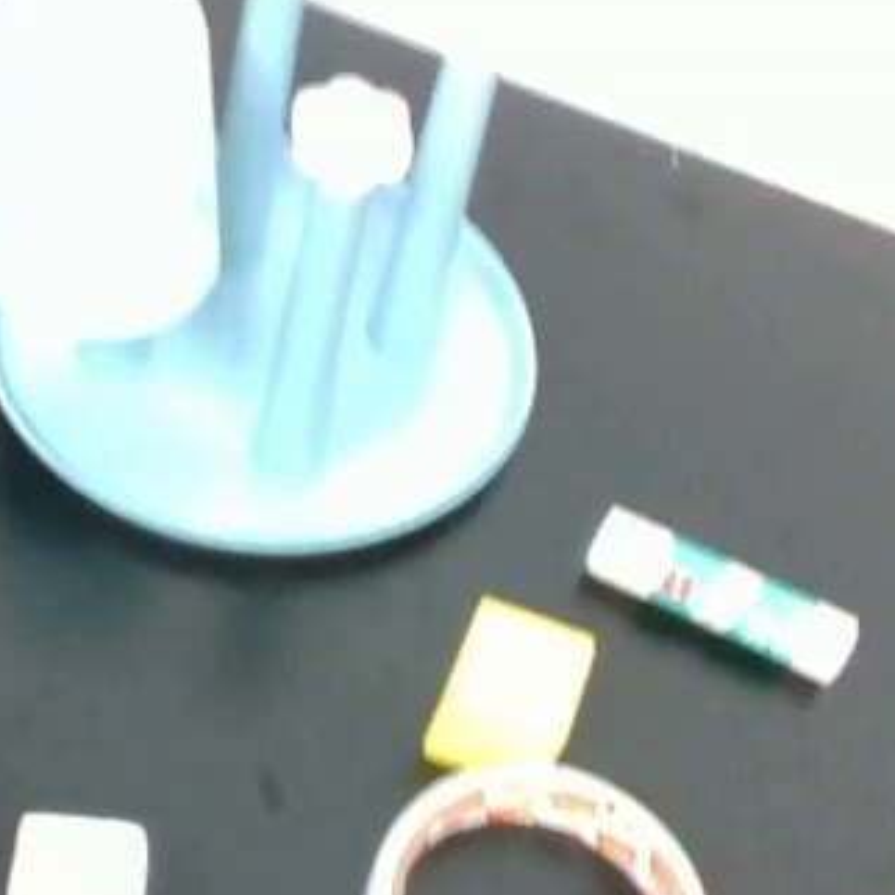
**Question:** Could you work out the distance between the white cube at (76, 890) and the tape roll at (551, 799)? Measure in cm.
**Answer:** 14.1

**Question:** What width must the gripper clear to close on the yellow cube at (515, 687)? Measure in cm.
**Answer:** 3.6

